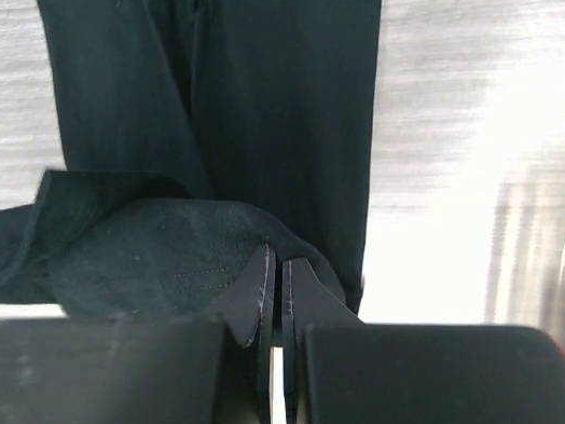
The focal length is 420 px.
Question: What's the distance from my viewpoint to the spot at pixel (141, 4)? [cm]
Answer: 27.4cm.

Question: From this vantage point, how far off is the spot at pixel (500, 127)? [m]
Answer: 0.240m.

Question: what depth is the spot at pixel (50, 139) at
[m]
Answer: 0.328m.

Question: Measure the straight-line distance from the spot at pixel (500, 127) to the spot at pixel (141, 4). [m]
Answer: 0.238m.

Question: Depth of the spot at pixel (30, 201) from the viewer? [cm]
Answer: 35.0cm.

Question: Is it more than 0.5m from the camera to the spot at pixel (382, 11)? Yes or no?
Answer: No.

